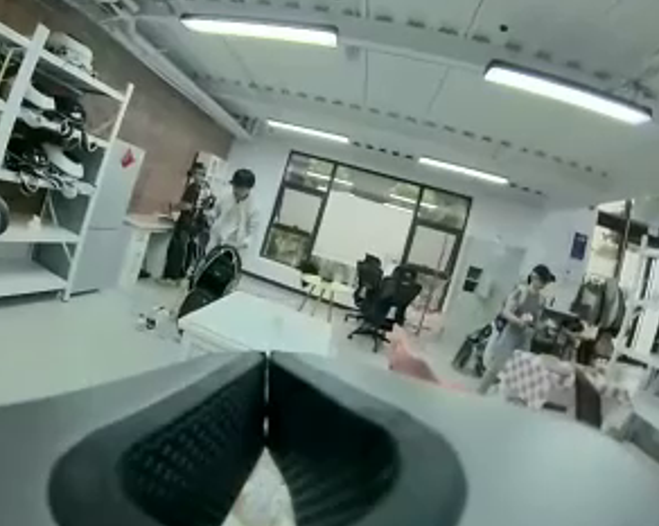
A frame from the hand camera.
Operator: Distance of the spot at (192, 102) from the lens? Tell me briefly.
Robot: Roughly 3.54 m.
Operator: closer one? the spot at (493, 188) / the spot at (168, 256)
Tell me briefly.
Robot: Should be the spot at (168, 256).
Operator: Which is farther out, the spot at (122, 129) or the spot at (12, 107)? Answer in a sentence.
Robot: The spot at (122, 129), it's more distant.
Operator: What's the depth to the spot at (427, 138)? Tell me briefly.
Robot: Approximately 3.41 m.
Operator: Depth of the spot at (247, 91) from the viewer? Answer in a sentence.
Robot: The depth is 3.40 m.
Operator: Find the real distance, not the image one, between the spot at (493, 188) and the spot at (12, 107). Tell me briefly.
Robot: Straight line: 4.96 m.
